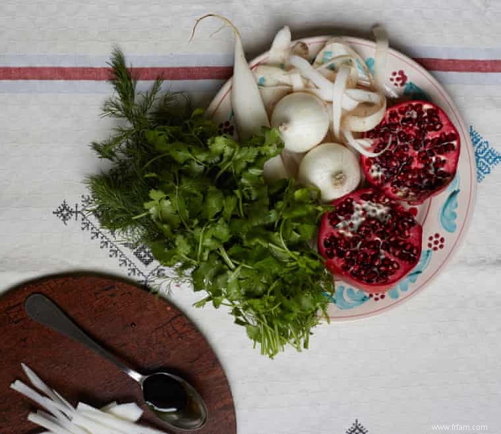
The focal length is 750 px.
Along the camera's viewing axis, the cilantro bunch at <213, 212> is 0.60 m out.
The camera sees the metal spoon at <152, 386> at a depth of 0.68 m.
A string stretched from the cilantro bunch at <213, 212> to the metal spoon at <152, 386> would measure 0.19 m.
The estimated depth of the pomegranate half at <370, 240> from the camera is 0.66 m.
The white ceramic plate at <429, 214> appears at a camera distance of 0.68 m.
